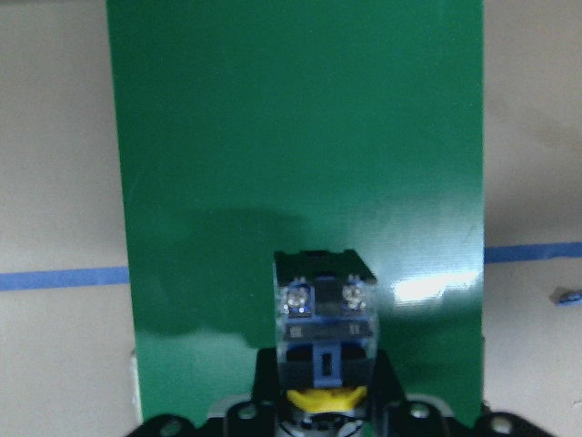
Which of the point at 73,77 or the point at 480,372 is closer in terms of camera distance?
the point at 480,372

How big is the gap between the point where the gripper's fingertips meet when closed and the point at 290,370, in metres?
0.034

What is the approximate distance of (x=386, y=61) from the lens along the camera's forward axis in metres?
0.168

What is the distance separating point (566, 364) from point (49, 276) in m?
0.321

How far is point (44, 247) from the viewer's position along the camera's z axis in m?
0.235

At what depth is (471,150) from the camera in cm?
17.6

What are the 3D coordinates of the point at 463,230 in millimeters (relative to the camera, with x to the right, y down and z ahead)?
(72, 5, 179)

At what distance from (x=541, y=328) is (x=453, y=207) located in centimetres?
14.6

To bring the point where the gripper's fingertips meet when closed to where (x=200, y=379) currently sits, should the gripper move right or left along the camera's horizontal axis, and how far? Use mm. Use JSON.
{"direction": "left", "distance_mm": 51}

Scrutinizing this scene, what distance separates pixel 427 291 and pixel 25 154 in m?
0.220

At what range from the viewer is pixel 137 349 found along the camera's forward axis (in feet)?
0.561

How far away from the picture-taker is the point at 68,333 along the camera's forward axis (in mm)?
241

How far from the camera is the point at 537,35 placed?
24.5 centimetres

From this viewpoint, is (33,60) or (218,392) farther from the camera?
(33,60)

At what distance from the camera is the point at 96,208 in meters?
0.235

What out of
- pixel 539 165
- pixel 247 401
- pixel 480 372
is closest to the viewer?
pixel 247 401

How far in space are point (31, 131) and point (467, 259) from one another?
9.13 inches

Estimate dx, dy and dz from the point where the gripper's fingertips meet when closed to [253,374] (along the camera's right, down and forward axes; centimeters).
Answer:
(-2.9, 0.8, 1.7)

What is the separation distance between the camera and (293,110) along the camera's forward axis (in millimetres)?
167

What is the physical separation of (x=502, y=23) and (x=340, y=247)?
0.175 m

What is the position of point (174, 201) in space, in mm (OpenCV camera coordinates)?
(-48, -6, 166)

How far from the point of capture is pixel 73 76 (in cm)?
22.7

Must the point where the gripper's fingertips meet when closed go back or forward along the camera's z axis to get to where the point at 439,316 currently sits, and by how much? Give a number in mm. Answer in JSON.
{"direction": "forward", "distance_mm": 22}

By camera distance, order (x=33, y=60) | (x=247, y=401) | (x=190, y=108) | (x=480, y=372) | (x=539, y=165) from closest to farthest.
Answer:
(x=247, y=401)
(x=190, y=108)
(x=480, y=372)
(x=33, y=60)
(x=539, y=165)

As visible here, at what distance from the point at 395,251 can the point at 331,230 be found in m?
0.029

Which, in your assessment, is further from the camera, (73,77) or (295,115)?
(73,77)

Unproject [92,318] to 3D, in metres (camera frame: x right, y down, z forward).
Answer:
(-0.117, 0.058, 0.242)
